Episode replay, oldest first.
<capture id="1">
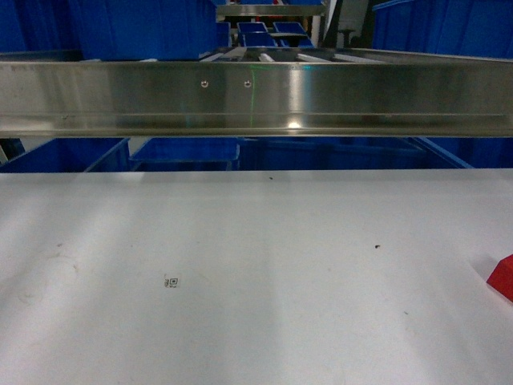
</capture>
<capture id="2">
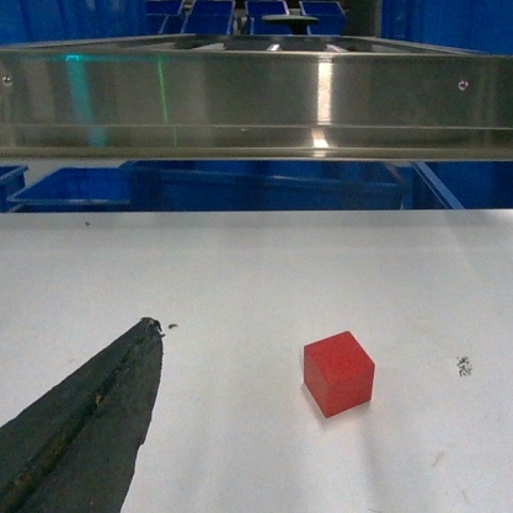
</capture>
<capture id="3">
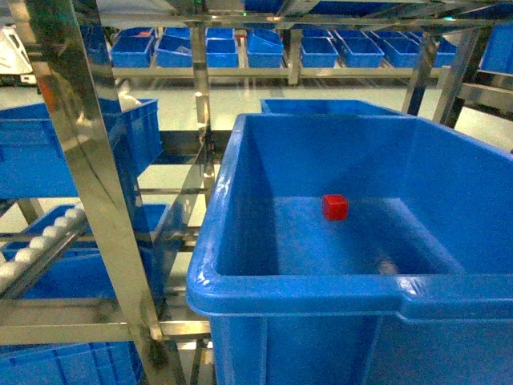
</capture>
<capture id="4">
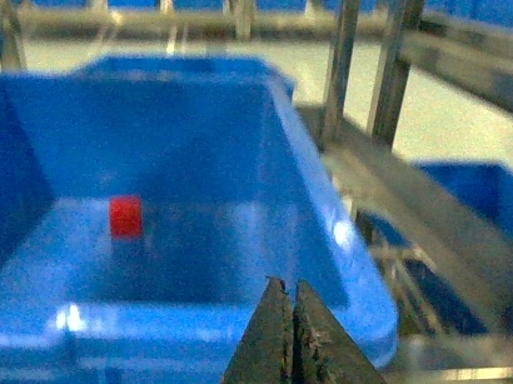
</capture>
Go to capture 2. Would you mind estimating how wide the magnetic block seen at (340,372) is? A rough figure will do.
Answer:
About 5 cm, judging by the image.
